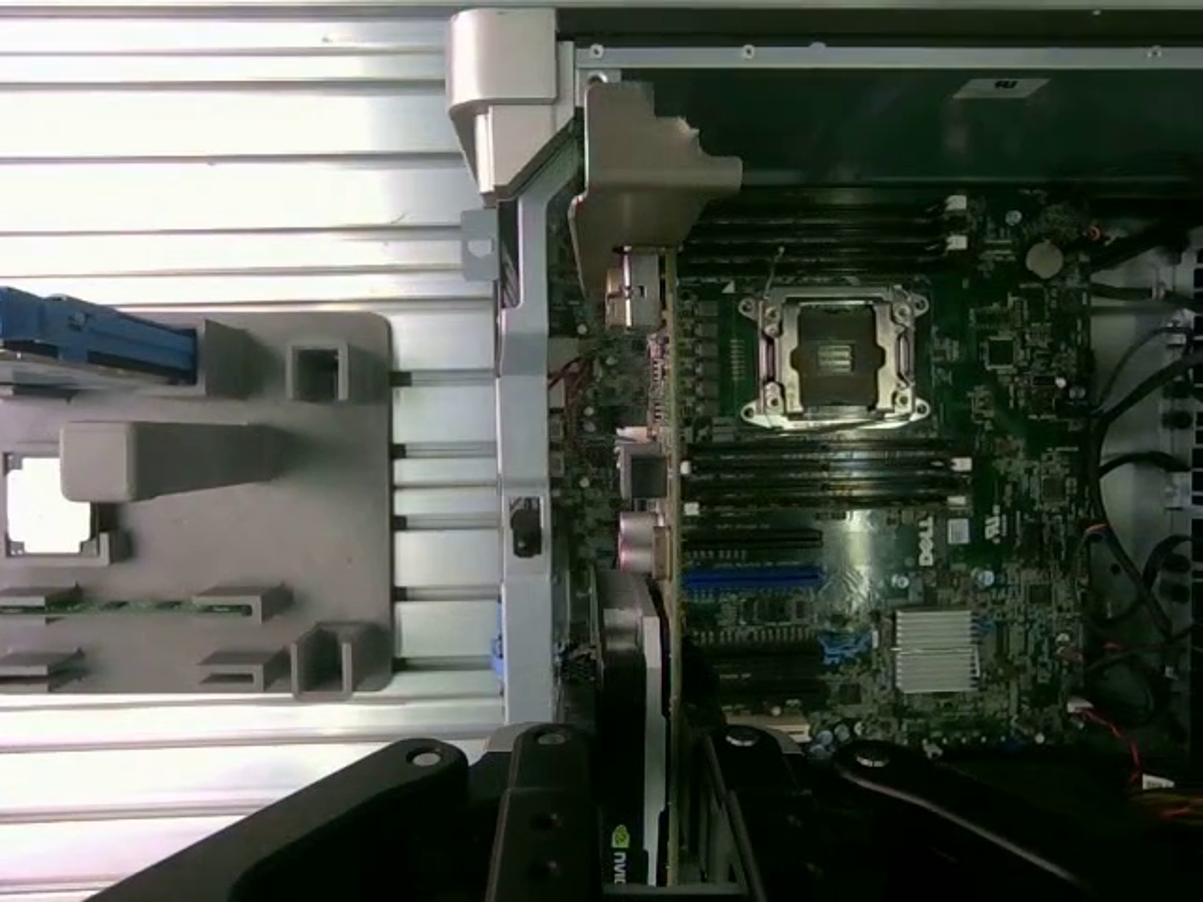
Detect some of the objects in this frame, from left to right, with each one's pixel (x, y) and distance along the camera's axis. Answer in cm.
blue computer component: [49, 341]; 26.0 cm
gray plastic tray: [241, 540]; 40.2 cm
blue computer component: [726, 579]; 39.6 cm
blue computer component: [839, 649]; 39.1 cm
green computer motherboard: [916, 581]; 40.0 cm

